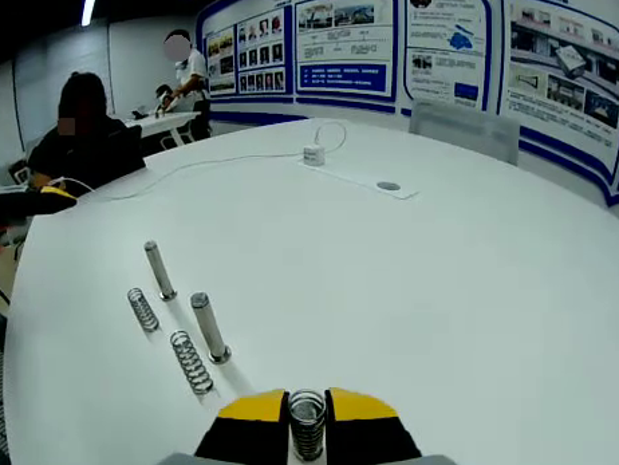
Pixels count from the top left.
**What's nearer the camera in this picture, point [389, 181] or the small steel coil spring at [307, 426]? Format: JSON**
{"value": "small steel coil spring at [307, 426]"}

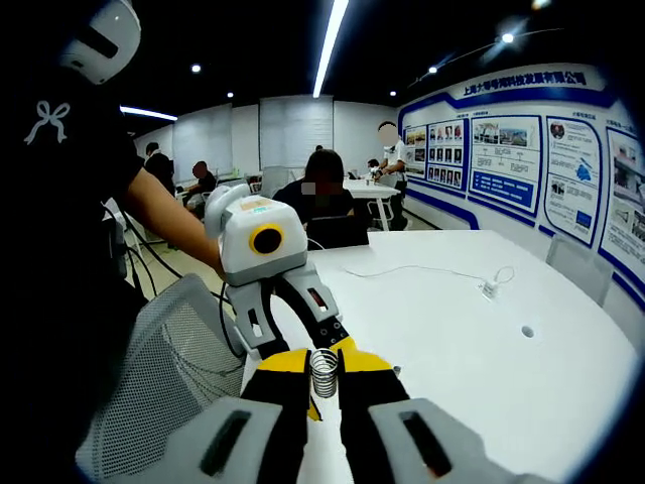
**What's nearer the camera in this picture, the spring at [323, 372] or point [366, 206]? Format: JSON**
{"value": "spring at [323, 372]"}

